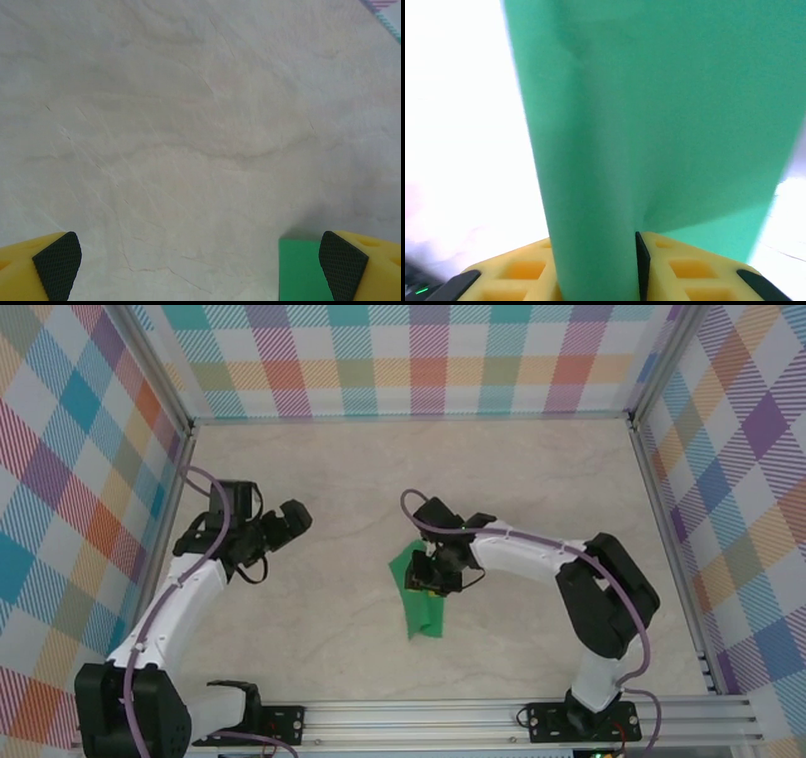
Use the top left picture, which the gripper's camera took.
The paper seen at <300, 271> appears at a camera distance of 29 centimetres.
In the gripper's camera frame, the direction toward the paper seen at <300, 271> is down.
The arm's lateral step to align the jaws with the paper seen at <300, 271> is 12 centimetres right.
